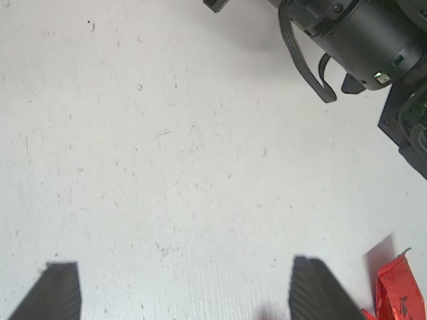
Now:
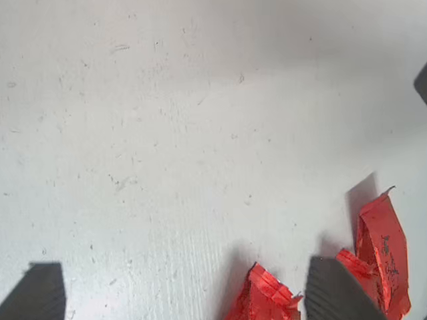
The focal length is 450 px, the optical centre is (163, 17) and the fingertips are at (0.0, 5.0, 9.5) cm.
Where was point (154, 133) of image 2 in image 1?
[192, 205]
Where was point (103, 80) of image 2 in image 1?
[150, 161]
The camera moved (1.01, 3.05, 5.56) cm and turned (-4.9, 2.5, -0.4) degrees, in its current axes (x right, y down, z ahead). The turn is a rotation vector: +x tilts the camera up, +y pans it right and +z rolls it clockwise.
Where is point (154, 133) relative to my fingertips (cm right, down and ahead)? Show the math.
In image 1: (192, 205)
Lens distortion: small, but non-square pixels can throw off triangulation
Depth by eye ≈ 25.5 cm
Right of the camera ≈ -0.5 cm
Down from the camera ≈ 6.1 cm
From the fingertips = (right, down, depth) − fingertips = (-0.5, 6.1, 25.5) − (0.0, 5.0, 9.5) = (-0.5, 1.1, 16.0) cm
Would the fingertips close on that exact spot? no
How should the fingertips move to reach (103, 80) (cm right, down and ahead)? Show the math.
In image 1: (150, 161)
Lens distortion: small, but non-square pixels can throw off triangulation
Depth by eye ≈ 23.8 cm
Right of the camera ≈ -3.2 cm
Down from the camera ≈ 3.1 cm
From the fingertips = (right, down, depth) − fingertips = (-3.2, 3.1, 23.8) − (0.0, 5.0, 9.5) = (-3.2, -1.9, 14.3) cm
Would the fingertips close on that exact spot? no
